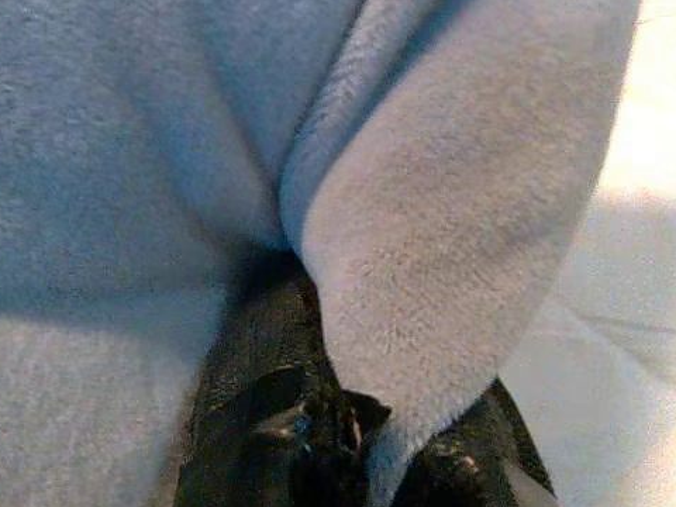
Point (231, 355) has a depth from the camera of 2.7 in.
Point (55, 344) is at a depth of 2.7 in.
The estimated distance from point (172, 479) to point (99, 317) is 0.9 in.
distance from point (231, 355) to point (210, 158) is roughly 0.9 in
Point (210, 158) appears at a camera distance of 2.7 in.
